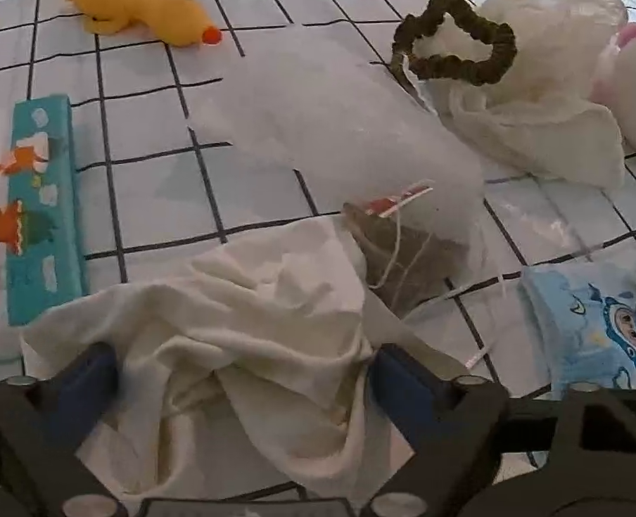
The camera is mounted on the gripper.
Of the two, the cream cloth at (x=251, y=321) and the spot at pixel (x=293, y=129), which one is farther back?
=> The spot at pixel (x=293, y=129).
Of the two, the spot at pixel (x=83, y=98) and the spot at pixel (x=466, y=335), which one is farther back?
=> The spot at pixel (x=83, y=98).
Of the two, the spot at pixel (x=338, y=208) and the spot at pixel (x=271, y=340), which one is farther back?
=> The spot at pixel (x=338, y=208).
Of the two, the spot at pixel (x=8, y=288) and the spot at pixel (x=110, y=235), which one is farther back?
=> The spot at pixel (x=110, y=235).
